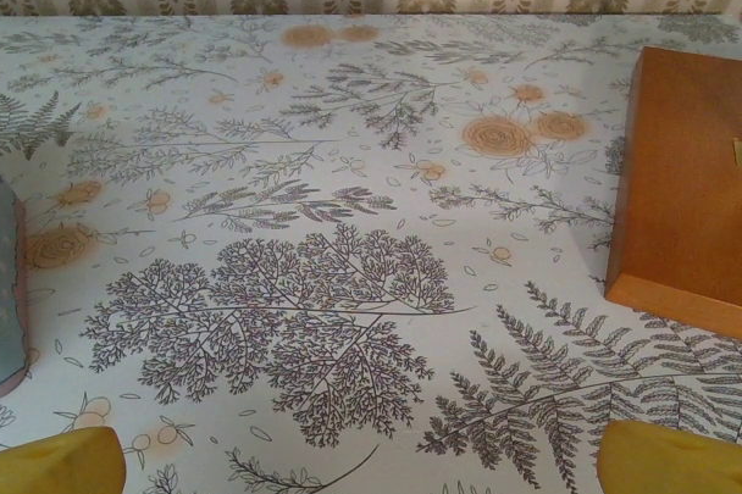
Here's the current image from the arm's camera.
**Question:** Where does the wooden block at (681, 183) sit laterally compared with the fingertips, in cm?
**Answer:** Something like 16 cm to the right.

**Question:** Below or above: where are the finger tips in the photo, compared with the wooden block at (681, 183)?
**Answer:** The finger tips appear below the wooden block at (681, 183) in the photo.

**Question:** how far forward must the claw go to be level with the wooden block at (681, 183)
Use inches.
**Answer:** It's 6 in.

